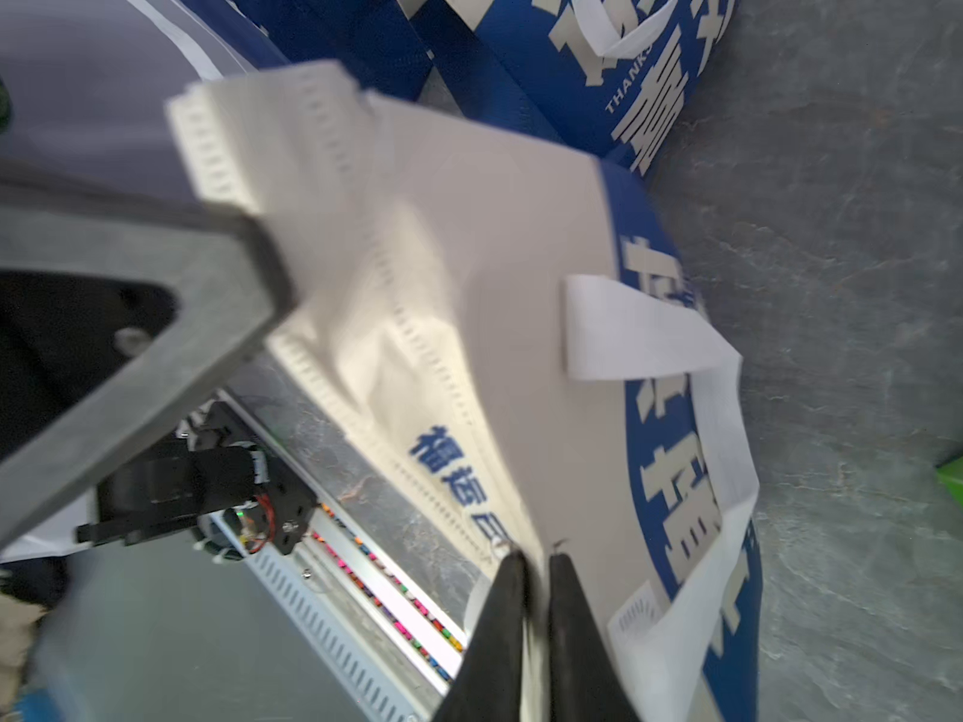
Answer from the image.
How far must you still advance to be level with the white handle strap seen at (610,46) (mm)? Answer in a sentence.
=> I'd say 195mm.
Need the left-right offset of the white handle strap seen at (610,46) wrt the fingertips. (in mm) Tell me briefly.
=> For the white handle strap seen at (610,46): 39mm right.
sideways offset the bag seen at (579,71) vs gripper
(in mm) Answer in a sentence.
=> That's 23mm right.
Moving forward 80mm along where it's aimed, does the hand stay short of the bag seen at (579,71)?
=> yes
Vertically, in the tool's frame, how far is it from the tool tip's line to the bag seen at (579,71) (mm)? Tell me briefly.
=> Just 116mm up.
